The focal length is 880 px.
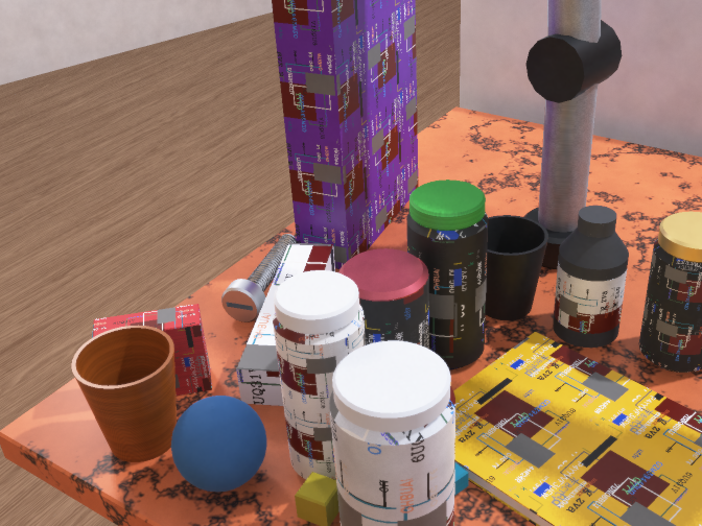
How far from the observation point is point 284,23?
75.2 centimetres

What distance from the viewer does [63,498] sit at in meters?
1.560

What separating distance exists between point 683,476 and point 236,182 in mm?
2069

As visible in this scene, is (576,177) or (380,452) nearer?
(380,452)

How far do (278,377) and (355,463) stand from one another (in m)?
0.179

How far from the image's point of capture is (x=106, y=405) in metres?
0.622

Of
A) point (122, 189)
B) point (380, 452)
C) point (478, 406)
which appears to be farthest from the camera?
point (122, 189)

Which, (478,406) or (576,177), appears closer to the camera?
(478,406)

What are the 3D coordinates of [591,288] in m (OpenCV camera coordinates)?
(0.195, 0.021, 0.713)

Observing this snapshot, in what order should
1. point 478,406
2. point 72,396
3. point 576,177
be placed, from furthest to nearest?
point 576,177
point 72,396
point 478,406

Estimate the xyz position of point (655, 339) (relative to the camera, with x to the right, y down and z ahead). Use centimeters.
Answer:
(24.3, 6.1, 70.2)

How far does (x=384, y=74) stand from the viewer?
852 mm

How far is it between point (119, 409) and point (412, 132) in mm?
466

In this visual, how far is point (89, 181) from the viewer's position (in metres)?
2.617

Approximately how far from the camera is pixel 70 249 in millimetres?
2285

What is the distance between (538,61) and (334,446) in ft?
1.308

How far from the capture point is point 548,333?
0.765 meters

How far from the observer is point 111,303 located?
206.8cm

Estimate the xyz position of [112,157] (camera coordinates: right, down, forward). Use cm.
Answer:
(-74.0, -32.9, 275.0)

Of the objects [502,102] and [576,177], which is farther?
[502,102]

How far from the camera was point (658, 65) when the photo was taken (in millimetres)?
1041

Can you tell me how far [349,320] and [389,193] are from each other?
378 mm

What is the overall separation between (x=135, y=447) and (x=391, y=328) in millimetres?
208
